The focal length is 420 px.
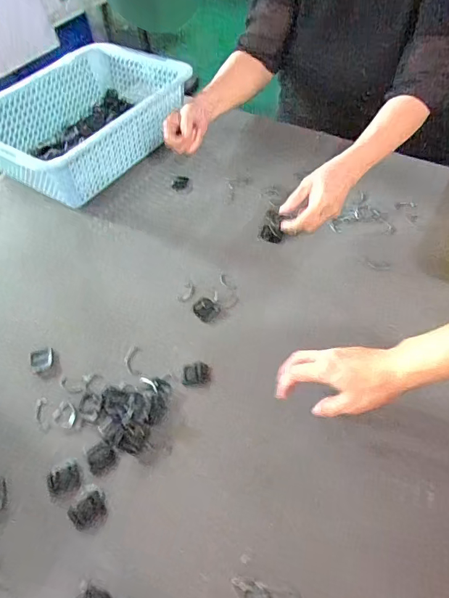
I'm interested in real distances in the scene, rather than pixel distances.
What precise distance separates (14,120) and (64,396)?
62.3cm

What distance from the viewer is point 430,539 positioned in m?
0.425

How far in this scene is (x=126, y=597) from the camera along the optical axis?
40.9 centimetres

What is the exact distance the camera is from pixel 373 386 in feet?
1.325

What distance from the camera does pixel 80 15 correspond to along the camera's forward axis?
220.0 cm

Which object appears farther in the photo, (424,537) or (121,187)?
(121,187)

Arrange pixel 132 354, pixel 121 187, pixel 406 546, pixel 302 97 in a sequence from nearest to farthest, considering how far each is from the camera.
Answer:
pixel 406 546 < pixel 132 354 < pixel 121 187 < pixel 302 97

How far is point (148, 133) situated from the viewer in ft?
2.683

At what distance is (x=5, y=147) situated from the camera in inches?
27.97

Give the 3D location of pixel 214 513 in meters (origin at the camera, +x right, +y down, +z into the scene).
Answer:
(-0.011, 0.229, 0.453)

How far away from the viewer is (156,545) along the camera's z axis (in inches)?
17.20

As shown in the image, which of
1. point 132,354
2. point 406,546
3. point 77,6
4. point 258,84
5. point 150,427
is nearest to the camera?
point 406,546

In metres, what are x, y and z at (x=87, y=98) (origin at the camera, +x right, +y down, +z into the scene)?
(-0.308, -0.451, 0.955)

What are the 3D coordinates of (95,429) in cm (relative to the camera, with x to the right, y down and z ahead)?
(-15.6, 15.8, 51.5)

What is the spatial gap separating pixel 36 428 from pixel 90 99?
2.465ft

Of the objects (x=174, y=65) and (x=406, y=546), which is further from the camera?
(x=174, y=65)

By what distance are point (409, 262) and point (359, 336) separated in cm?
15.9

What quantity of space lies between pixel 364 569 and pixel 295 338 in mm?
268

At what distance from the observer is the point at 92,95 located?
957 mm

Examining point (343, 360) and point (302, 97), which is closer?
point (343, 360)

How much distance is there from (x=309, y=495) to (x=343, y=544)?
0.183 feet

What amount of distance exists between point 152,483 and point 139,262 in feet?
1.136

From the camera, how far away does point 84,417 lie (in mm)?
526
